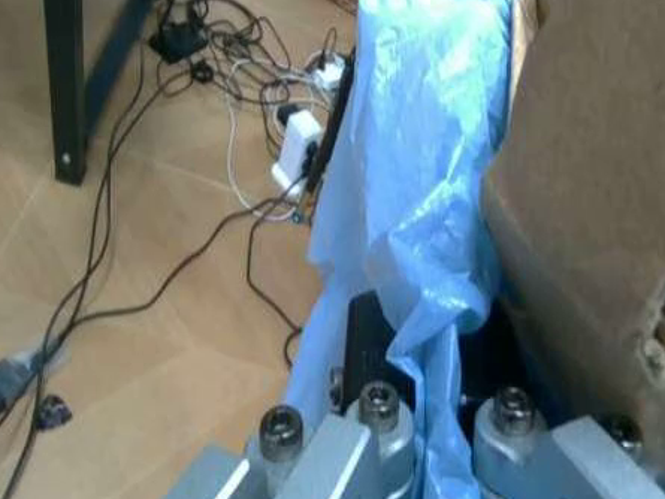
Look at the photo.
Operator: What's the camera depth reading for the point at (200,144)? (in metres) Round it. Answer in JSON.
Robot: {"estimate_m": 1.41}
Operator: For this image, determine the depth of the point at (142,351). (in metres) Round it. Answer in JSON.
Robot: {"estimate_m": 1.02}
Operator: Tell me how far into the scene the point at (256,301) sits, measured from the camera. (in metres) Round it. Answer in JSON.
Robot: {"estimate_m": 1.18}
Operator: Give the depth of the point at (47,287) relative to the camera. (in metres) Round it. Answer in JSON.
Robot: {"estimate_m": 1.04}
Operator: Depth comparison between the point at (148,354) and the point at (175,154): which is farther? Answer in JSON.
Robot: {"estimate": "point at (175,154)"}
Operator: Q: distance between the point at (62,139) and the point at (47,287)? (in metres) Round it. Answer in JSON.
Robot: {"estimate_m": 0.25}
